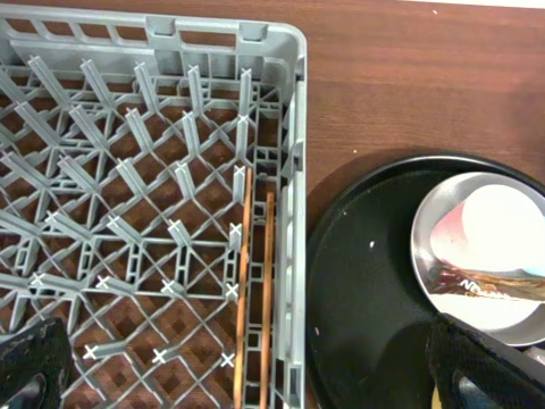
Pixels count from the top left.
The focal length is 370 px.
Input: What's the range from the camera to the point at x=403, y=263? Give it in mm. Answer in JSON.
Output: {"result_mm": 415}
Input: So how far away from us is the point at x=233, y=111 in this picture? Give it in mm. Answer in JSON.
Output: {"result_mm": 446}
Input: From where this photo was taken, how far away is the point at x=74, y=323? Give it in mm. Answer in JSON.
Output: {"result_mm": 350}
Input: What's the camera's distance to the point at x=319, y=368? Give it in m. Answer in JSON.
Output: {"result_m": 0.371}
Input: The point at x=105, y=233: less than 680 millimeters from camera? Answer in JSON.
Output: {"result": true}
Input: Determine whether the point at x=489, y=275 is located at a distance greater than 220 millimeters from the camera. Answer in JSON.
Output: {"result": true}
